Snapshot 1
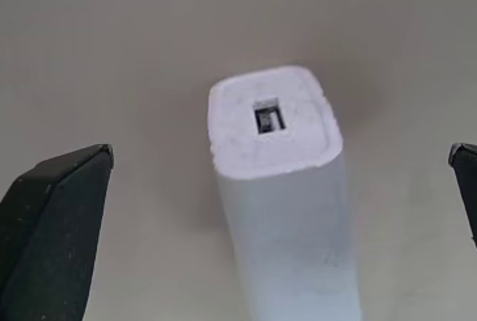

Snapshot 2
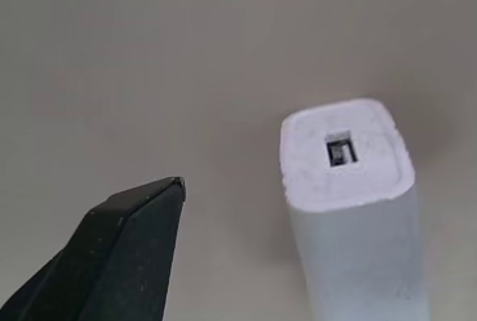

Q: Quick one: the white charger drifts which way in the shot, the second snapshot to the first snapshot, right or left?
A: left
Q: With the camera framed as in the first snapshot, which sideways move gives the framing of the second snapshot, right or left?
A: left
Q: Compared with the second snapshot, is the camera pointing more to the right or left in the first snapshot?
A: right
